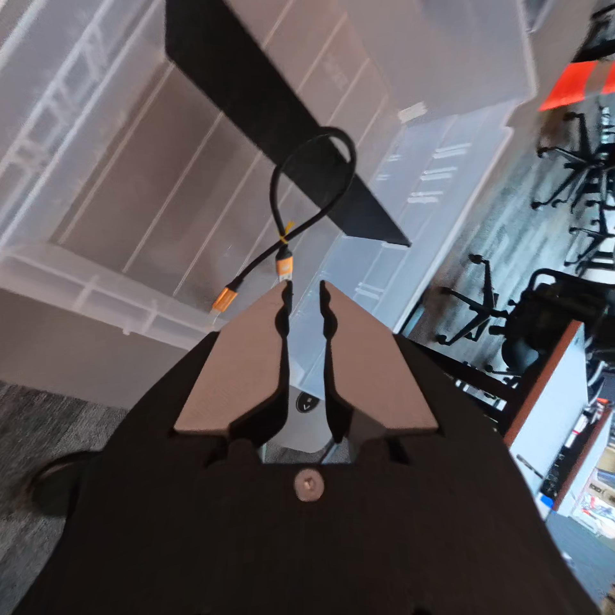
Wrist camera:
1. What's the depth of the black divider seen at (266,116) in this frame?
Approximately 15.8 centimeters.
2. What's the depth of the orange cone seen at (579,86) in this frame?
Approximately 110.4 centimeters.
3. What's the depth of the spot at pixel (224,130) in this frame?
Approximately 18.5 centimeters.
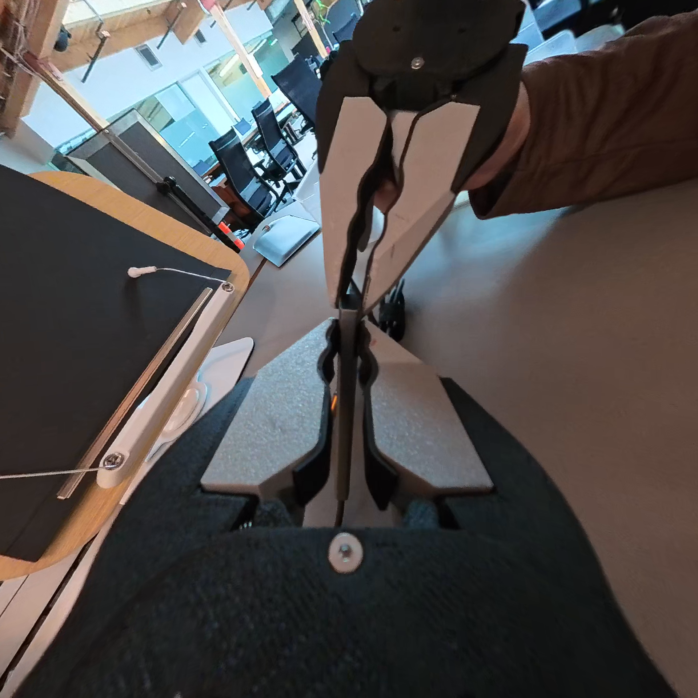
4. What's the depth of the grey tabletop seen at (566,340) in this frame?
Approximately 18.5 centimeters.
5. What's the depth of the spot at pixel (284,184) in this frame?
Approximately 385.4 centimeters.
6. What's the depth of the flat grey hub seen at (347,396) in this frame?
Approximately 14.2 centimeters.
